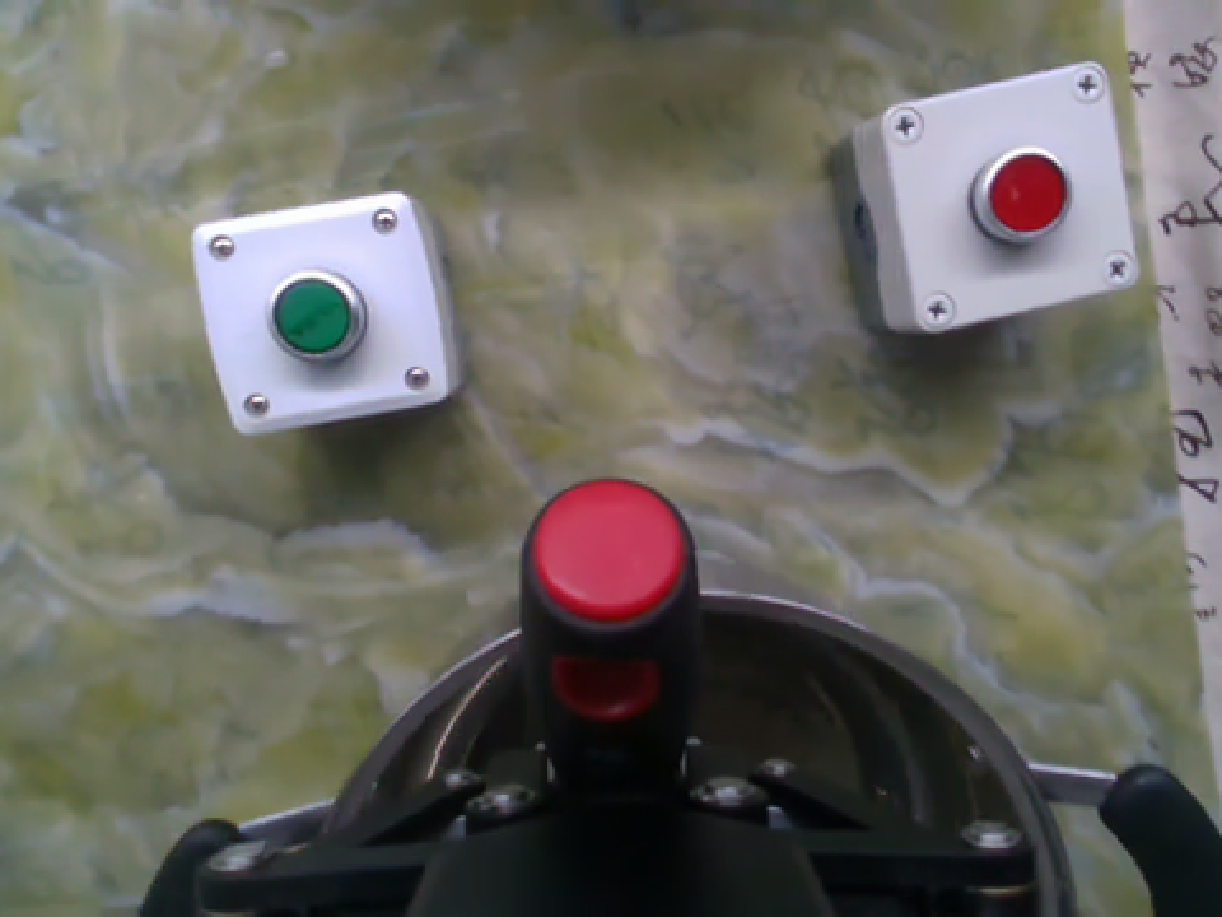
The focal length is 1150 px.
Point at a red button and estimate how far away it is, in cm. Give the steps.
Location: (1022, 192)
Edges: (982, 220), (1062, 171)
Span in the image = √((1062 - 982)² + (220 - 171)²) = 94 px
True span ≈ 2.8 cm
Depth = focal length × true span / span in the image = 1150 × 2.8 / 94 = 34.3 cm
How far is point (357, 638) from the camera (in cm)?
46.1
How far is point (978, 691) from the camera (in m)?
0.477
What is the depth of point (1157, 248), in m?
0.460
